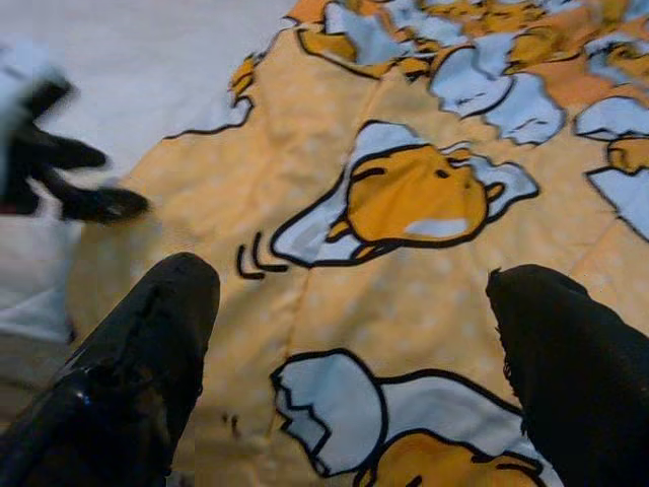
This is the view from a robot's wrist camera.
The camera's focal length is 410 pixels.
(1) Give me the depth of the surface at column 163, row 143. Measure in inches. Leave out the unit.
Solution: 15.5
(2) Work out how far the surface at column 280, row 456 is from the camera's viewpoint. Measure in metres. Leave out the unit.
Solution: 0.341
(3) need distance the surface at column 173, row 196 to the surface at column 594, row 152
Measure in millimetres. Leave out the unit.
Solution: 417
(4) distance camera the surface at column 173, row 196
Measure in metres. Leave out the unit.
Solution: 0.366
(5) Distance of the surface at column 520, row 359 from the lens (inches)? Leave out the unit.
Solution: 3.5
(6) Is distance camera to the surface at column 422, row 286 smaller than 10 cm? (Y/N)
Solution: N
